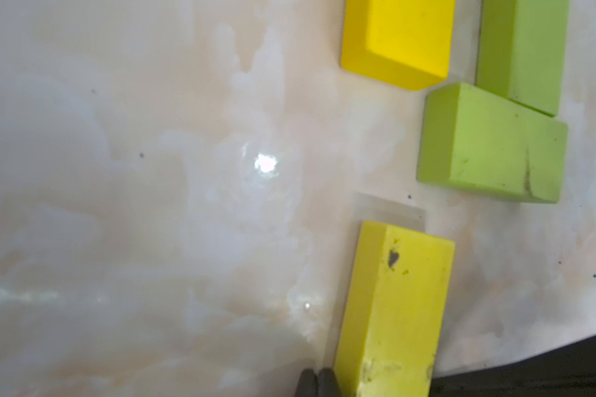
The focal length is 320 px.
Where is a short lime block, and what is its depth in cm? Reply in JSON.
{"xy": [493, 144], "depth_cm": 10.7}
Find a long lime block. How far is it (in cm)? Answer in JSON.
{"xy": [525, 21], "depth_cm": 11.1}
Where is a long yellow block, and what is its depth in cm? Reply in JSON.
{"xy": [395, 325], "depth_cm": 9.1}
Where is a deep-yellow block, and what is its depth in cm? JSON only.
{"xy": [399, 6], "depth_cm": 8.7}
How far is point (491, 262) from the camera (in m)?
0.132
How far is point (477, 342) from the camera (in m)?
0.131
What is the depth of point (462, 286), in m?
0.125
